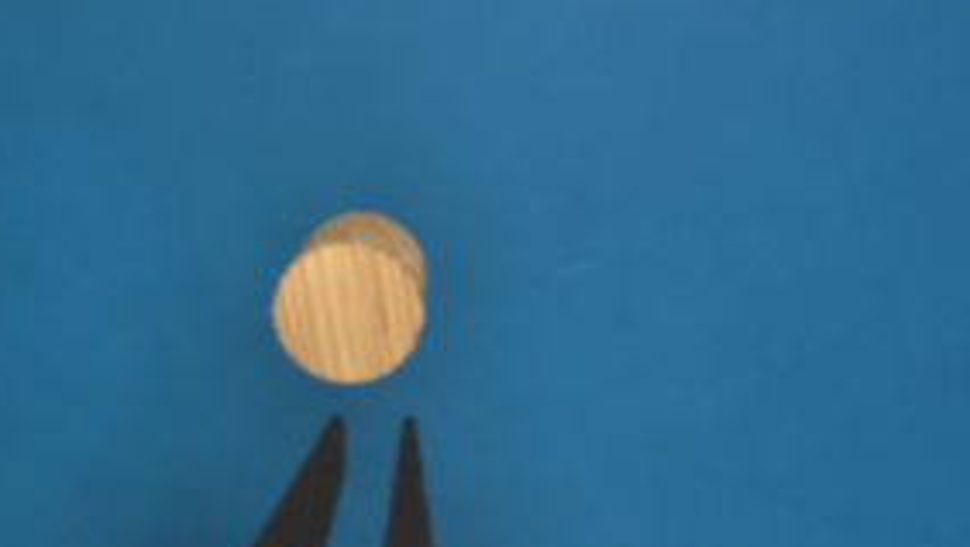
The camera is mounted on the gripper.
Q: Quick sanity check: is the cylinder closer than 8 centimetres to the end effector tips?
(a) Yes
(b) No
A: b
